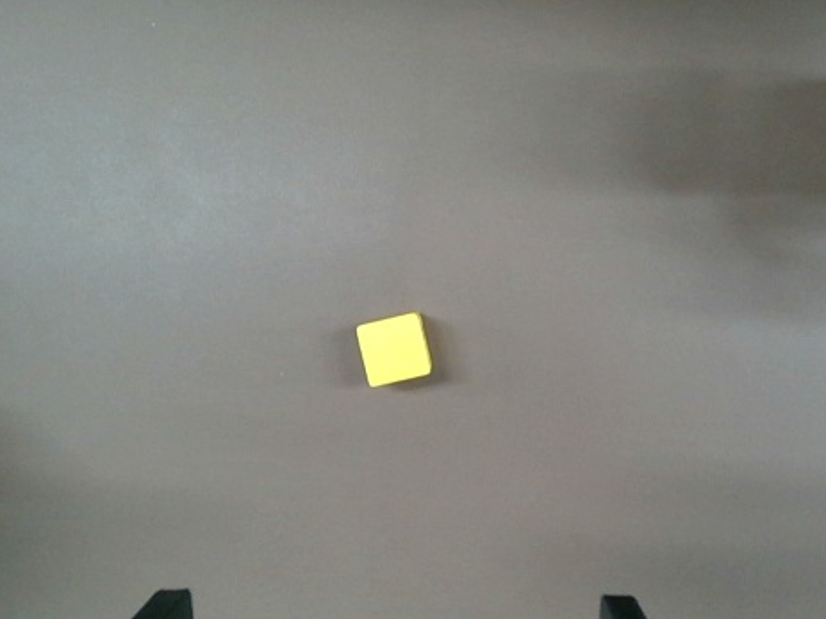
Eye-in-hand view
Question: In the wrist cam, what up/down offset separates the end effector's pointing axis from the block at column 393, row 350, in centimetres? It may not be in the frame, in which case answer "None".
Answer: up: 2.4 centimetres

